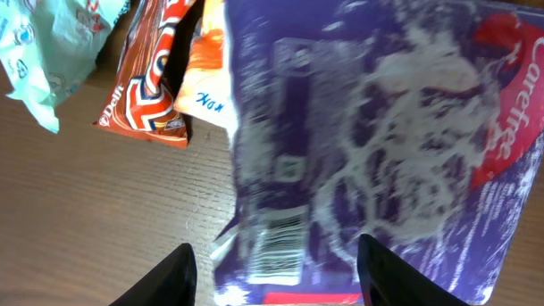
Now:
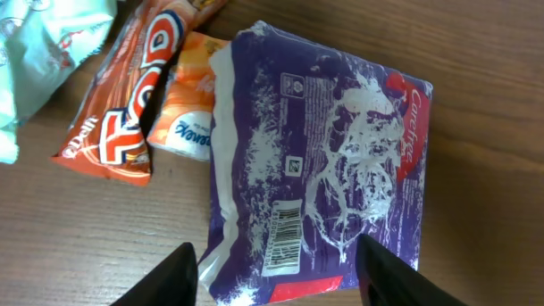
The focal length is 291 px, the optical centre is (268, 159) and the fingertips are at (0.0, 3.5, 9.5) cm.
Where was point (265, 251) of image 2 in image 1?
[249, 260]
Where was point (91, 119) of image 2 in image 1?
[119, 87]
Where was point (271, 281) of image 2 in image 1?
[261, 288]
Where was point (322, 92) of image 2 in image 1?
[341, 63]
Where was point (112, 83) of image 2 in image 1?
[139, 46]
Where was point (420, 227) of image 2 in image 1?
[507, 246]
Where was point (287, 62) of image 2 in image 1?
[290, 21]
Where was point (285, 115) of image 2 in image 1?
[280, 100]
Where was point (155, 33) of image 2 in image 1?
out of view
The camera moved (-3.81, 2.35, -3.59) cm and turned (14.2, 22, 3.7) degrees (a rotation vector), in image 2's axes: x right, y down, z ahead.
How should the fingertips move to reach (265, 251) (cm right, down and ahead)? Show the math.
Same point in image 1: (249, 260)
Lens distortion: small
Corrected for the turn = (249, 260) rotated by (-14.2, -22, -3.7) degrees = (127, 375)
Disparity in x = 127 − 265 = -138 px
Pixels from centre = 127 − 268 = -141 px
Depth = (focal length × move right − pixels from centre × move ahead) / disparity = (291 × (-3.81) − (-141) × (-3.59)) / (-138) = (-1108.71 − 506.19) / (-138) = -1614.9 / (-138) = 11.7 cm
Right of the camera = (x − centre x) × depth / focal length = (265 − 268) × 11.7 / 291 = -0.1 cm
Down from the camera = (y − centre y) × depth / focal length = (251 − 159) × 11.7 / 291 = 3.7 cm
Offset = (right, down, depth) − fingertips = (-0.1, 3.7, 11.7) − (0.0, 3.5, 9.5) = (-0.1, 0.2, 2.2) cm
Is that point where the fingertips would close? no
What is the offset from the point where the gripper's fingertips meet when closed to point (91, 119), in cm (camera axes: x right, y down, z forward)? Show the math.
Same point in image 1: (119, 87)
Lens distortion: small
Corrected for the turn = (119, 87) rotated by (-14.2, -22, -3.7) degrees = (-63, 167)
Disparity in x = -63 − 91 = -154 px
Pixels from centre = -63 − 268 = -331 px
Depth = (focal length × move right − pixels from centre × move ahead) / disparity = (291 × (-3.81) − (-331) × (-3.59)) / (-154) = (-1108.71 − 1188.29) / (-154) = -2297 / (-154) = 14.9 cm
Right of the camera = (x − centre x) × depth / focal length = (91 − 268) × 14.9 / 291 = -9.1 cm
Down from the camera = (y − centre y) × depth / focal length = (119 − 159) × 14.9 / 291 = -2.0 cm
Offset = (right, down, depth) − fingertips = (-9.1, -2.0, 14.9) − (0.0, 3.5, 9.5) = (-9.1, -5.5, 5.4) cm
Is that point where the fingertips would close? no
